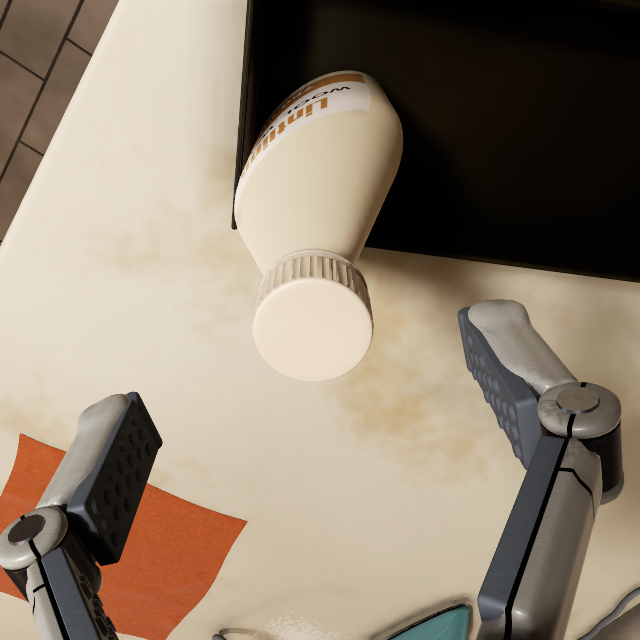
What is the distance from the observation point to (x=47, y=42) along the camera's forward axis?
1.146m

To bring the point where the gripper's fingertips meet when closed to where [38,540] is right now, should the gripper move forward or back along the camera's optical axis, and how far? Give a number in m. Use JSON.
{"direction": "back", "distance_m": 0.031}

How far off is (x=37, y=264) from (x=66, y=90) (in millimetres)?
899

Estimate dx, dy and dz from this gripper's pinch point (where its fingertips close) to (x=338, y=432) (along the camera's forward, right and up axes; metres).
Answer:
(0.393, 0.020, -0.081)

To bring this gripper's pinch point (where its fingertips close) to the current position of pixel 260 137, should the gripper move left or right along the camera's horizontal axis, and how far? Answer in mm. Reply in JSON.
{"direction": "left", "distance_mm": 29}

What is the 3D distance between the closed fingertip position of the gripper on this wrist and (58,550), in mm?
54

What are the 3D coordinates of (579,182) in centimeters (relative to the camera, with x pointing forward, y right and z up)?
(41.1, 17.8, 9.4)

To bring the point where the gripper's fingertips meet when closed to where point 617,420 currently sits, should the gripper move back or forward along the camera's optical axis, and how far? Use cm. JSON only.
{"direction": "back", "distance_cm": 4.0}

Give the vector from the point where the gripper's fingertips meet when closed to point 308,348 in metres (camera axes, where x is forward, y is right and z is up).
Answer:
(0.040, 0.000, 0.009)

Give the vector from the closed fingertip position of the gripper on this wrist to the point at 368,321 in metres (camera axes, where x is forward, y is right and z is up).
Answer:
(0.036, 0.017, 0.016)

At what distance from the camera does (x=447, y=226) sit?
1.342 ft

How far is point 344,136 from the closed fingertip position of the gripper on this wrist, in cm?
15.4

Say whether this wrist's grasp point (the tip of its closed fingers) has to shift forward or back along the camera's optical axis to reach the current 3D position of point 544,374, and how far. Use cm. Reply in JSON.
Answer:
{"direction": "back", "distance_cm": 2.8}

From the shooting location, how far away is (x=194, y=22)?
367mm

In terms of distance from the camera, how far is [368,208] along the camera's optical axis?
21.9 centimetres

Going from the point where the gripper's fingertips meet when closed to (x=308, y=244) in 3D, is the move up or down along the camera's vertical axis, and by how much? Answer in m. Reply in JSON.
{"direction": "up", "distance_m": 0.041}

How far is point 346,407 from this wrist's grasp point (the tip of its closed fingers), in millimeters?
385

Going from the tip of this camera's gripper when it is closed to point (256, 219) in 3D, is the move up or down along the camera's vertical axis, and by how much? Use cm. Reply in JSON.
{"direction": "up", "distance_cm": 5.8}

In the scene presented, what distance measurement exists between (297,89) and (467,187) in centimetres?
13.3

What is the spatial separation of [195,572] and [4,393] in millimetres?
261
